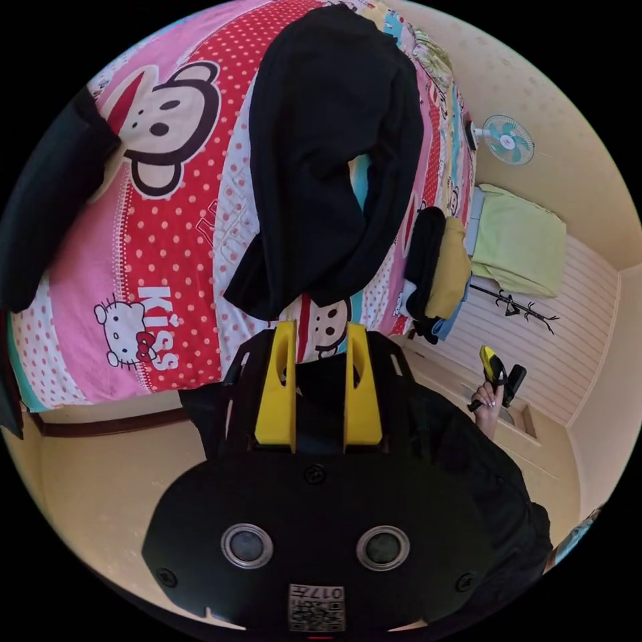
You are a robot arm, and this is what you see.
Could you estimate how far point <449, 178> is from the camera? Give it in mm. 510mm
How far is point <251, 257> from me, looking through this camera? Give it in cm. 22.3cm
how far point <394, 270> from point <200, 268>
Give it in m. 0.452m
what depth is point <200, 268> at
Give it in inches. 7.5in
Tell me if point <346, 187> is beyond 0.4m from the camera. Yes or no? no
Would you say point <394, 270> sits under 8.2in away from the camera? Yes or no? no
